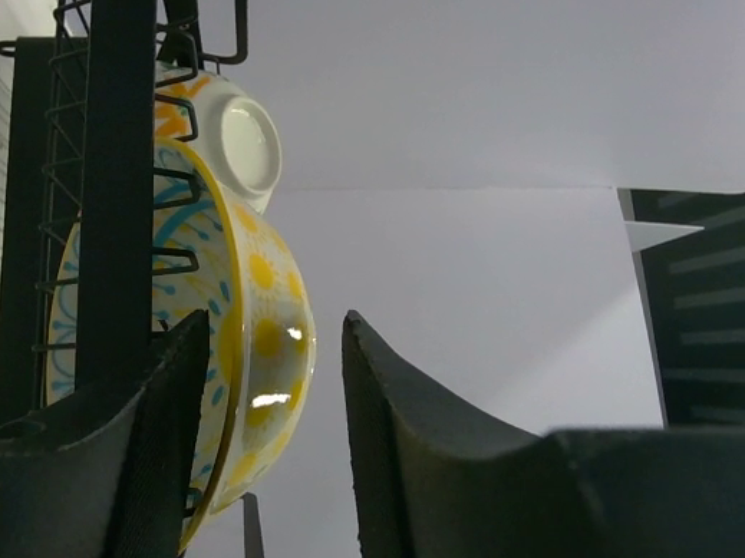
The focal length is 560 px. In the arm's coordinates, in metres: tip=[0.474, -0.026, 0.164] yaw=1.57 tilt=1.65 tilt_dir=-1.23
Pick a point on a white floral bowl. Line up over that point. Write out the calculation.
White floral bowl: pixel (240, 144)
Spot straight below the gripper: (268, 346)
Offset right in the picture ≈ -0.169 m
Offset up in the picture ≈ -0.002 m
Picture right, in the arm's axes = (cos(yaw), sin(yaw)) = (cos(1.57), sin(1.57)) = (0.001, 1.000)
Picture up, in the arm's axes = (-sin(yaw), cos(yaw)) = (-1.000, 0.001)
Move = offset right × picture right + offset up × picture up = -0.169 × (0.001, 1.000) + (-0.002) × (-1.000, 0.001) = (0.002, -0.169) m
New position = tip + move = (0.474, -0.026) + (0.002, -0.169) = (0.476, -0.195) m
Length of the move = √(0.002² + (-0.169)²) = 0.169 m
Already lined up (within 0.02 m)? 0.169 ≥ 0.02, so no
